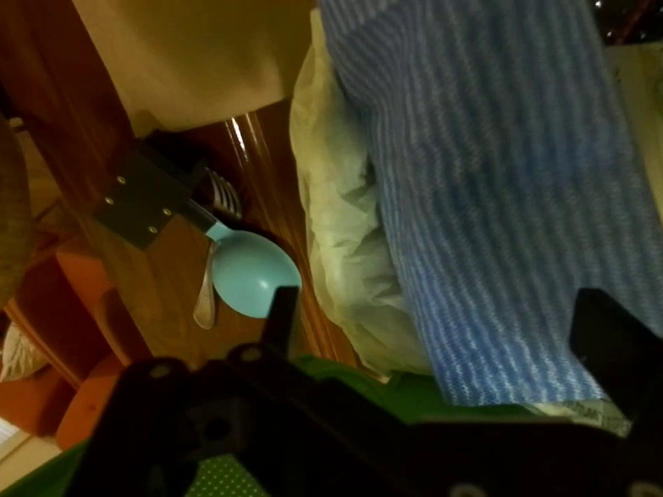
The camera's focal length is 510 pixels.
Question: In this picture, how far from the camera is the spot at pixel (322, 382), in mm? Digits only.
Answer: 98

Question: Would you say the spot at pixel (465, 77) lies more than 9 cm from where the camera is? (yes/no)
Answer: yes

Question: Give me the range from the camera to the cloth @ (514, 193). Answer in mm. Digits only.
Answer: 171

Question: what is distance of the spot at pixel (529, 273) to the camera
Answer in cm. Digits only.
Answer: 18.2

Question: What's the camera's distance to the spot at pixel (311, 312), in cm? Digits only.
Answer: 39.5

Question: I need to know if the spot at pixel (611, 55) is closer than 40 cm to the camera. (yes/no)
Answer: yes

